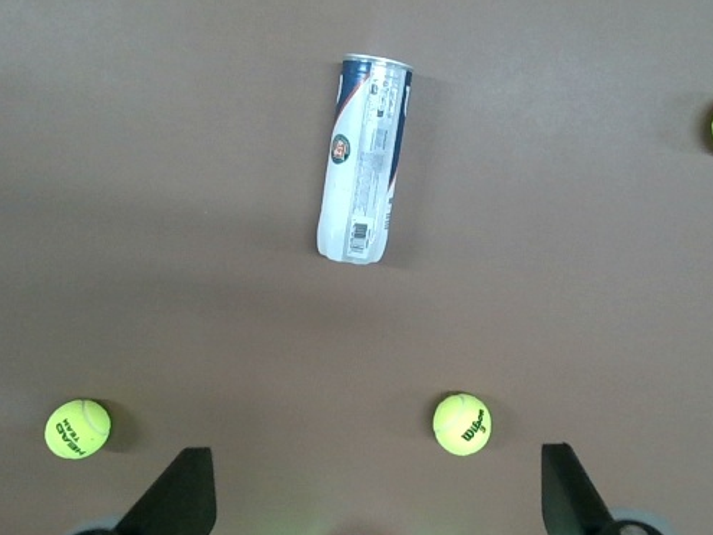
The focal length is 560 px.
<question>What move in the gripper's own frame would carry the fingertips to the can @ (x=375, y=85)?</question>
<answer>Left 2.5 centimetres, then up 17.6 centimetres, then forward 40.7 centimetres.</answer>
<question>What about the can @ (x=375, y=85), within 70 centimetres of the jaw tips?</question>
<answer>Yes.</answer>
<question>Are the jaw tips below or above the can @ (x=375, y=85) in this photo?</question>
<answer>Below.</answer>
